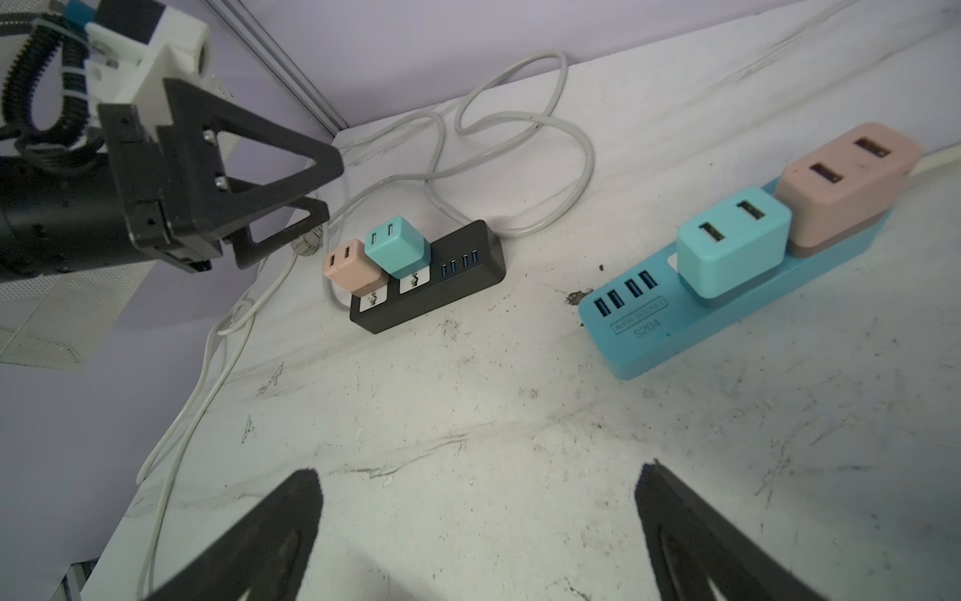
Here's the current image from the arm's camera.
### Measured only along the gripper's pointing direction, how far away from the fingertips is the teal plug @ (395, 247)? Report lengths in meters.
Approximately 0.210 metres.

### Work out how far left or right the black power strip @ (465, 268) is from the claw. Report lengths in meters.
Roughly 0.004 metres to the left.

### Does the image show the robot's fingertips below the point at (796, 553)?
No.

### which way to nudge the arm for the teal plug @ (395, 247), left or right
Left.

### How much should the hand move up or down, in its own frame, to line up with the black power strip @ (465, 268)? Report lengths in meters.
Go 0.027 metres down.

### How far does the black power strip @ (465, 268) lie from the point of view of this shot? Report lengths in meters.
That's 0.289 metres.

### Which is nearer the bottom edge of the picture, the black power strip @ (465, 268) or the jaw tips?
The jaw tips are closer to the bottom edge than the black power strip @ (465, 268).

